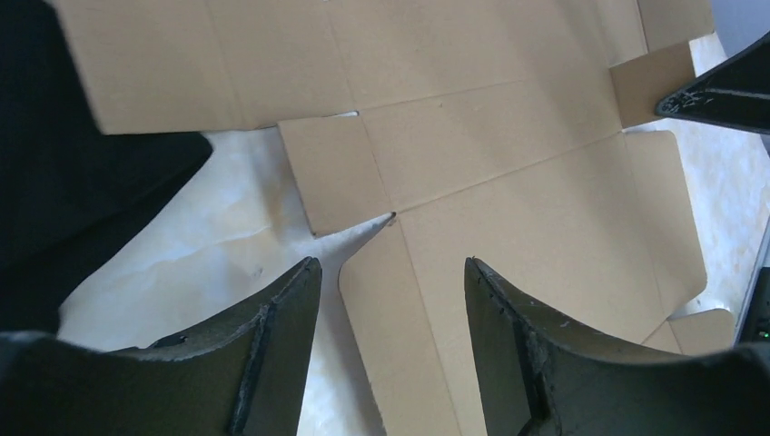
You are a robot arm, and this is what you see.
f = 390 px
Lining my fingers up with the black cloth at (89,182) takes a sideways move of 0.110 m to the left.
Along the tool axis, the black cloth sits beyond the tool tip by 0.019 m.
